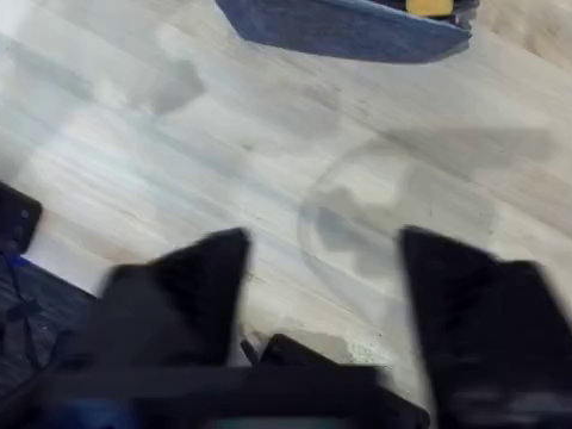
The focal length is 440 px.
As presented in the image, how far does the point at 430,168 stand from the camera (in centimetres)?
43.4

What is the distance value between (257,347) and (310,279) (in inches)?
4.06

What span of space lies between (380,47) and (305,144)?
0.12 meters

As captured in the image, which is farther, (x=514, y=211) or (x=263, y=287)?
(x=263, y=287)

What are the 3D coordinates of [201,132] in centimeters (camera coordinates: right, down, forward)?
(-8.8, -8.7, 47.0)

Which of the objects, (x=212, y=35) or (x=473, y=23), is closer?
(x=473, y=23)

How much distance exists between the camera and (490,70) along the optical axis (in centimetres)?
40.7

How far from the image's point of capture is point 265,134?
45.8 centimetres

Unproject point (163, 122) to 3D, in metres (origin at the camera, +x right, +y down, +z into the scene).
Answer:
(-0.129, -0.099, 0.475)

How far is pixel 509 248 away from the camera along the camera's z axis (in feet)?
1.43

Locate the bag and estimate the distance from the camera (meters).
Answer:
[344, 28], 0.365 meters

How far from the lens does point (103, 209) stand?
19.91 inches

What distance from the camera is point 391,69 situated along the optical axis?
423 millimetres

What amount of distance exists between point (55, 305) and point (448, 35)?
1.60 meters

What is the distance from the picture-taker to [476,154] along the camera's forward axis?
424 mm

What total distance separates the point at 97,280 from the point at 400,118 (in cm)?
38.7

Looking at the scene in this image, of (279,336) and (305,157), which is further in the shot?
(279,336)

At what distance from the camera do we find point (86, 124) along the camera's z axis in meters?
0.49
